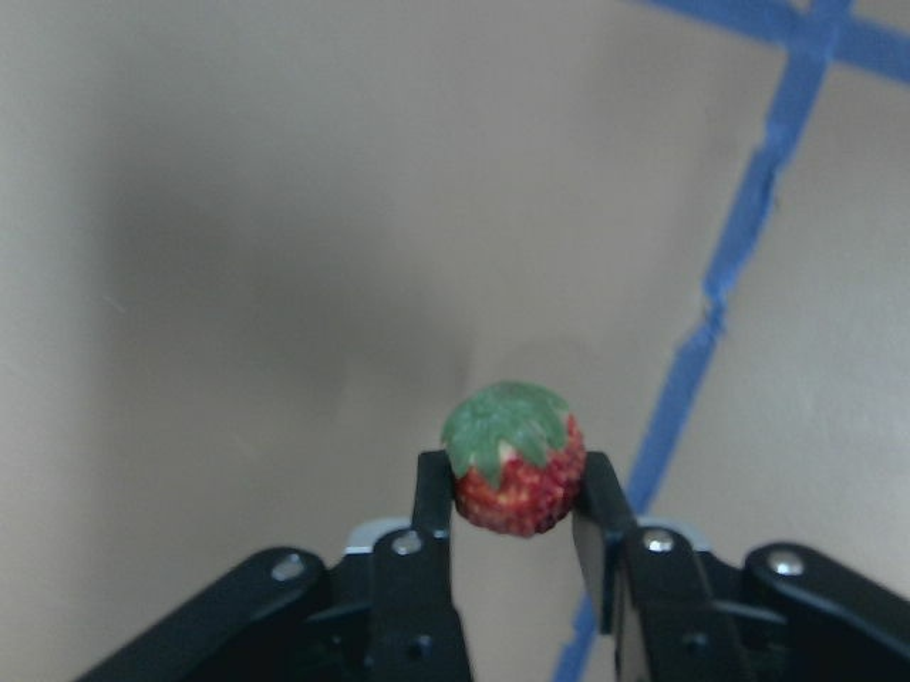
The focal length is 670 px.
A grasp on the strawberry seen at (512, 476) requires a jaw opening of about 1.1 inches.
